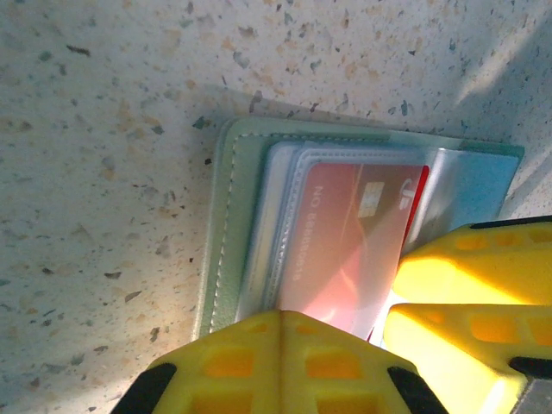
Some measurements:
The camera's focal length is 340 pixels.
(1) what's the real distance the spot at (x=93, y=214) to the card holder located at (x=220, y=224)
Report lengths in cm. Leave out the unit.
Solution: 2.7
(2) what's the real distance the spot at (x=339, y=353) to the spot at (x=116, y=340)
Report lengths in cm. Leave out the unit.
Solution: 5.2
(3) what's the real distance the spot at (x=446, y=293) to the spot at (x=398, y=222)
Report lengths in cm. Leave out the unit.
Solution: 3.7
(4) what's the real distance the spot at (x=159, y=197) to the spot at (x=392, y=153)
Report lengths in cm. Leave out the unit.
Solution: 6.6
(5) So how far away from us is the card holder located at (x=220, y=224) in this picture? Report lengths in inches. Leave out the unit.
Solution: 3.1
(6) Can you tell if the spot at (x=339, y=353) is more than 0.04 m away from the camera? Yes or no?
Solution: Yes
